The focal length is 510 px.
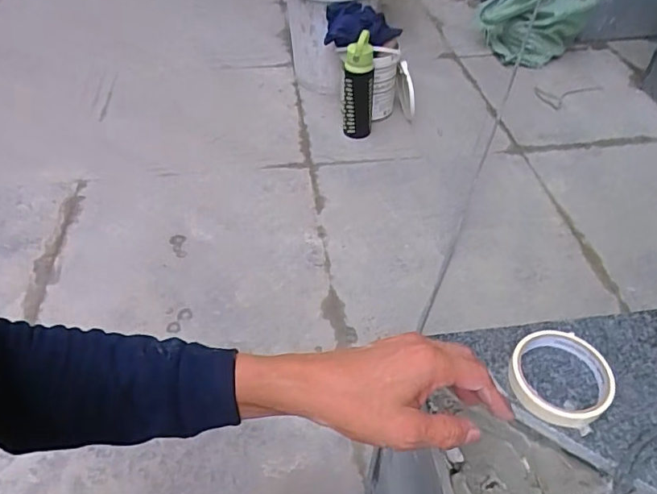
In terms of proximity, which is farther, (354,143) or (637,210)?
(354,143)

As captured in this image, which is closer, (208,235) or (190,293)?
(190,293)

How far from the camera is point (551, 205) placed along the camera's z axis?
1377 millimetres

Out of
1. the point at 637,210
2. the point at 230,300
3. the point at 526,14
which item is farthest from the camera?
the point at 526,14

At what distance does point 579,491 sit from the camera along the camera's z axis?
0.433 meters

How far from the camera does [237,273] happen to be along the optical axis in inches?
44.96

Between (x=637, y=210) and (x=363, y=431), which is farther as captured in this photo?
(x=637, y=210)

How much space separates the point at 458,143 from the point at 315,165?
43.3cm

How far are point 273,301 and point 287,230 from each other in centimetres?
21.2

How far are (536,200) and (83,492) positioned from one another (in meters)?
1.223

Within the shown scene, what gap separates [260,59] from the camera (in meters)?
1.916

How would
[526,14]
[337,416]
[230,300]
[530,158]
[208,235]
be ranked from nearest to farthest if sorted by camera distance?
[337,416]
[230,300]
[208,235]
[530,158]
[526,14]

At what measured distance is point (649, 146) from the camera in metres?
1.594

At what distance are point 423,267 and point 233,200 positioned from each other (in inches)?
20.22

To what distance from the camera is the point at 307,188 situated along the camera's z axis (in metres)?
1.369

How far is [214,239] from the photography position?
1228mm

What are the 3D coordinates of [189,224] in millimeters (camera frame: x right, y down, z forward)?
(-340, -55, 1263)

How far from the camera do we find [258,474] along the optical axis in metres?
0.833

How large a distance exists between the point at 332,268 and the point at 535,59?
1.367 m

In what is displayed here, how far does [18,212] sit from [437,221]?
104.5 cm

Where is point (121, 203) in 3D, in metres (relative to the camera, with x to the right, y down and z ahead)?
(-0.535, -0.113, 1.339)

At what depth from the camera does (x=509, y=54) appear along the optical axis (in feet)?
6.866

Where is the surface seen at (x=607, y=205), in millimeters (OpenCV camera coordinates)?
(759, -112, 1390)
